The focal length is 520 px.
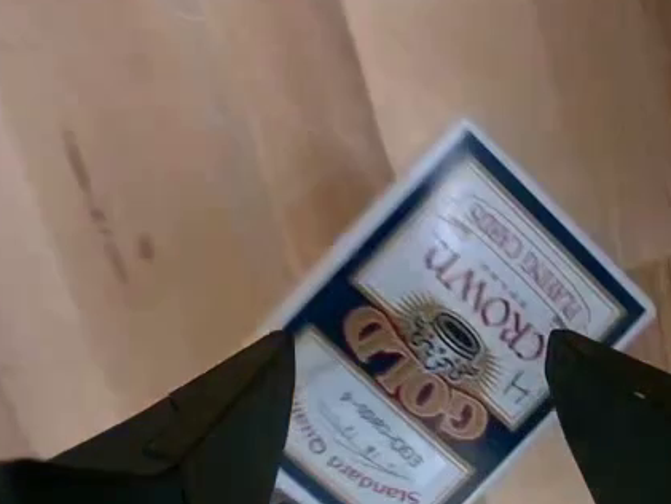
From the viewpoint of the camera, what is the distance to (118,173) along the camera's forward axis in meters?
0.135

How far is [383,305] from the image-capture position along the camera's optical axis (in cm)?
13.6

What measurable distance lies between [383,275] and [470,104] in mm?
49

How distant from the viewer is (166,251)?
0.448 ft

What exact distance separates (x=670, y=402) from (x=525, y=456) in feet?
0.261

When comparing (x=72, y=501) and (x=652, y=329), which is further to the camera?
(x=652, y=329)

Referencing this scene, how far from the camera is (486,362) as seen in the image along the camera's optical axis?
13.6cm

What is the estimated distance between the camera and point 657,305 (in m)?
0.134

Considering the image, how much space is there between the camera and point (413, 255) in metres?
0.135

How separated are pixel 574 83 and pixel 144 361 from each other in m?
0.133

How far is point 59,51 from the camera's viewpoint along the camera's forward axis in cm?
13.3

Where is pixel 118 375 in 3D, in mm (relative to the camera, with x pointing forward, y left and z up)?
(139, 56, -32)

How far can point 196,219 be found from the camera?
0.136 metres

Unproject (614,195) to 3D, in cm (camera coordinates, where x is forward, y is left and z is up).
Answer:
(13.2, -7.4, 1.5)

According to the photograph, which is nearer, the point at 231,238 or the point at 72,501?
the point at 72,501

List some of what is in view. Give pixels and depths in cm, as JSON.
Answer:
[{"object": "blue-and-white playing-card pack", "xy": [464, 345], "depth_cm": 13.6}]

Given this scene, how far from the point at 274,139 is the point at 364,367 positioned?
0.209ft
